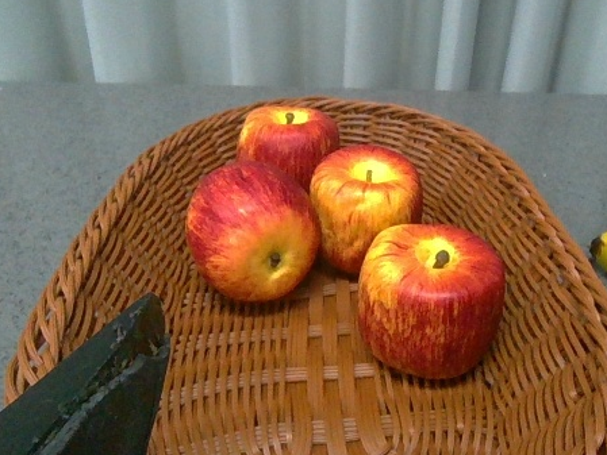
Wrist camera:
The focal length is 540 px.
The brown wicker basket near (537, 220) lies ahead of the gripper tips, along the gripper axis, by 6.1 inches.
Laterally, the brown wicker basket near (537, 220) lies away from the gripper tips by 3.9 inches to the right.
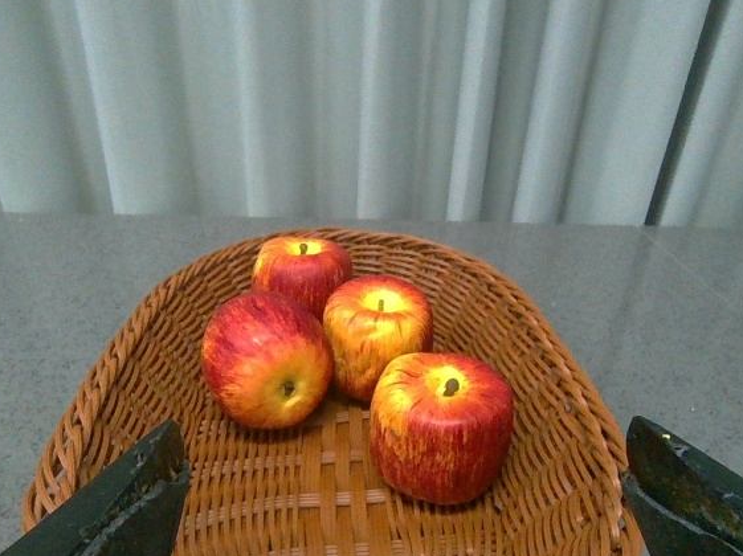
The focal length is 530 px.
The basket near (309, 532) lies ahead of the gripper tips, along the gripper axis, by 3.4 inches.
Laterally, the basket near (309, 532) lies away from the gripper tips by 1.1 inches to the left.
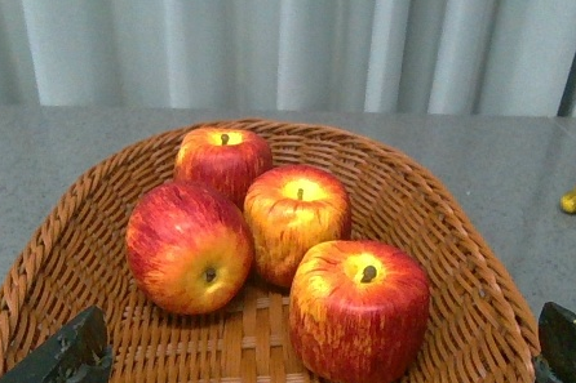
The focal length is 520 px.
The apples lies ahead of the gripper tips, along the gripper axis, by 3.8 inches.
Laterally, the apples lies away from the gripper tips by 1.3 inches to the right.
